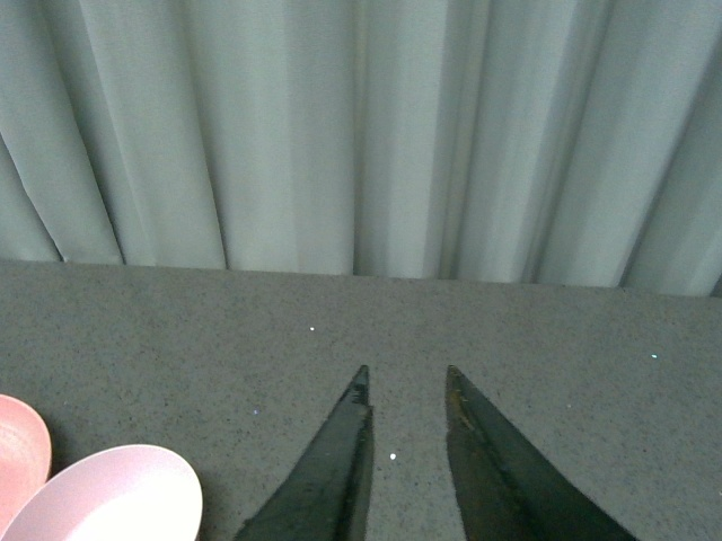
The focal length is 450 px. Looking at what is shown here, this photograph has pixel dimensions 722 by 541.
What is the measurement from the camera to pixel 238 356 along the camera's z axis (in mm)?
477

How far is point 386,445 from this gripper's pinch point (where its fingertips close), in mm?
313

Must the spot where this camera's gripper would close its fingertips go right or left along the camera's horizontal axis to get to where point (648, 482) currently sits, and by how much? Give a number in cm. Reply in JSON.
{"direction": "right", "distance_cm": 22.5}

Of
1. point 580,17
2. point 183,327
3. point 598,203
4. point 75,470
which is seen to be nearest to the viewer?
point 75,470

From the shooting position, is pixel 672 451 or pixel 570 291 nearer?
pixel 672 451

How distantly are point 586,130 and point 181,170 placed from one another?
0.482m

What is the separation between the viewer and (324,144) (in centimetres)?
51.3

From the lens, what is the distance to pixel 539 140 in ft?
1.664

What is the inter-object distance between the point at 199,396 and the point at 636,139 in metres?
0.546

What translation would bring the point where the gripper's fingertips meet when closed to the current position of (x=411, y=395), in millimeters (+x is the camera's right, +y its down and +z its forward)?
(40, 93, 335)

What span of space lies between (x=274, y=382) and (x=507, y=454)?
399mm

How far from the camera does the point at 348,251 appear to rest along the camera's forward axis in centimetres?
59.8

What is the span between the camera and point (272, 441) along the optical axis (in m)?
0.391

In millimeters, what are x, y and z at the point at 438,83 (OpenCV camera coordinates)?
(81, -204, 474)

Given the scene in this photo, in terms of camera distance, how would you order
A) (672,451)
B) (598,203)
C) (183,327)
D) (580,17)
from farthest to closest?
(598,203), (183,327), (580,17), (672,451)

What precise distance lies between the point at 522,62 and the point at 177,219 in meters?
0.442

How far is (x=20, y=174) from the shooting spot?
1.721 feet

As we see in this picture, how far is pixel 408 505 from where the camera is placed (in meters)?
0.342

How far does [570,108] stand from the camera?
51.1 cm

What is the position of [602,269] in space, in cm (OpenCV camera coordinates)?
(32.5, -0.8, 60.1)

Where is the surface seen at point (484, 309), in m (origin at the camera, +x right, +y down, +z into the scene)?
(0.151, 0.041, 0.553)

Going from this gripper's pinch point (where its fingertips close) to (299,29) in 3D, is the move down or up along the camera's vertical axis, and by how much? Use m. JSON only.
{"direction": "up", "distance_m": 0.266}

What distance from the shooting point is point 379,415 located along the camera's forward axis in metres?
0.414

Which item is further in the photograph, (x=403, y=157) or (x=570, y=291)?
(x=570, y=291)

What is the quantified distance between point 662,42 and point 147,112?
0.541 meters

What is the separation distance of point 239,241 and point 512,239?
359mm

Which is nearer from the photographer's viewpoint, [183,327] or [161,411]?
[161,411]
